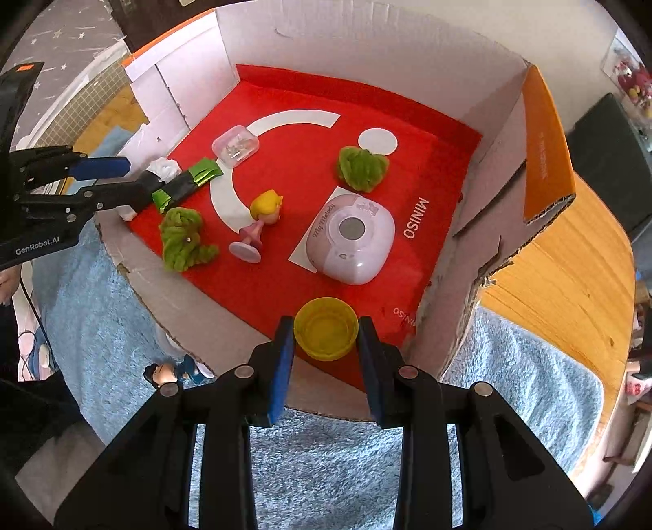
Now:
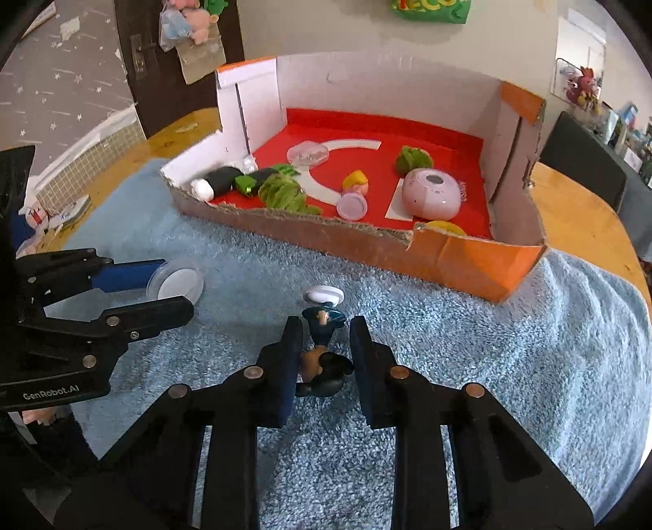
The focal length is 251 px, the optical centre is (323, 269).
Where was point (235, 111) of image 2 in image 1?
[161, 94]
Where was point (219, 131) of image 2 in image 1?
[145, 123]
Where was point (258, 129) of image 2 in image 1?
[200, 99]
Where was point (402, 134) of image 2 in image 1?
[374, 107]
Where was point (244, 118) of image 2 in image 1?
[174, 98]
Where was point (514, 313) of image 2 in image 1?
hidden
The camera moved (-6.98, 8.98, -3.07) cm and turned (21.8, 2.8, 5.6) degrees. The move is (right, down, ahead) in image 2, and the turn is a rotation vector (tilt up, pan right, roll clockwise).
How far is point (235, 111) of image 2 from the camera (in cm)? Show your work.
Same point in image 1: (161, 94)
Lens distortion: too large to triangulate
Depth by eye ~ 21.7 cm
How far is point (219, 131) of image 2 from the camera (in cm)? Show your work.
Same point in image 1: (145, 123)
Lens distortion: too large to triangulate
Depth by eye ~ 21.3 cm
